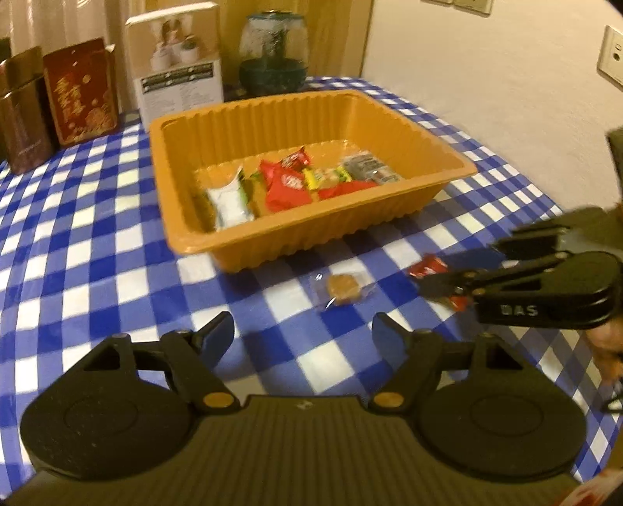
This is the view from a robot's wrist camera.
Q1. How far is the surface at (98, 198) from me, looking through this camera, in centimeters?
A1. around 26.3 cm

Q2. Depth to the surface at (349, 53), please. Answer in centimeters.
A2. around 58.8 cm

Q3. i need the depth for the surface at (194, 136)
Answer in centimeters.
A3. around 28.5 cm

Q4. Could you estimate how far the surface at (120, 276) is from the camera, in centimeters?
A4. around 20.1 cm

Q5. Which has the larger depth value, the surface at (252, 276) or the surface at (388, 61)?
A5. the surface at (388, 61)

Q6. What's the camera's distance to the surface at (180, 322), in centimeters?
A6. around 18.4 cm

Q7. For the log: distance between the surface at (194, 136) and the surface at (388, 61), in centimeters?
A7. around 52.4 cm

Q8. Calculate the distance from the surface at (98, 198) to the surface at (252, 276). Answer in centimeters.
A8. around 21.2 cm

